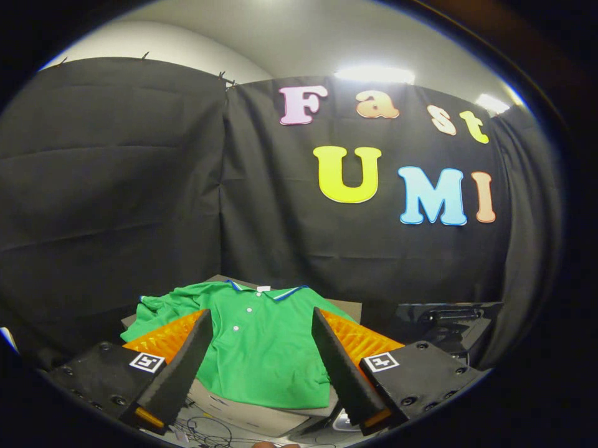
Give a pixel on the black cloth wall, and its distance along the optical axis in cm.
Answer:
[111,187], 50.0 cm

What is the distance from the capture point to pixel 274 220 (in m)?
0.980

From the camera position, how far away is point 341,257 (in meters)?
0.939

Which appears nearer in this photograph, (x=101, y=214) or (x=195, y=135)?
(x=101, y=214)

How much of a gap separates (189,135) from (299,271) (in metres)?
0.929

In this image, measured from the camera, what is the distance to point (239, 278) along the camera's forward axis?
98.7 cm

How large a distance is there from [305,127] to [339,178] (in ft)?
1.167

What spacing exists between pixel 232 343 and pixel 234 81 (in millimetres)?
1545

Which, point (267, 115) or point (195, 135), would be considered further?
point (267, 115)

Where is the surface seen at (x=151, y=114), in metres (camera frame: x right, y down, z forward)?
(-0.602, -0.563, 0.579)

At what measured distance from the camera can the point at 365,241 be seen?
0.916 m

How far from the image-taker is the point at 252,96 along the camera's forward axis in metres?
0.946

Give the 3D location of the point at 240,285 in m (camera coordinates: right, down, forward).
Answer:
(-0.118, 0.147, 0.390)

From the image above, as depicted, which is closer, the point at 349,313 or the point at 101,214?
the point at 349,313

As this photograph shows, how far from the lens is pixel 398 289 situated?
0.861m

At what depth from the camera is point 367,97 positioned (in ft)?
2.877

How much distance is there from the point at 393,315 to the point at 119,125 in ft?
3.743

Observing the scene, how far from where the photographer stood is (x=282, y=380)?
174 millimetres

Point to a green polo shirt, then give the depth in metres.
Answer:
[261,354], 0.226 metres
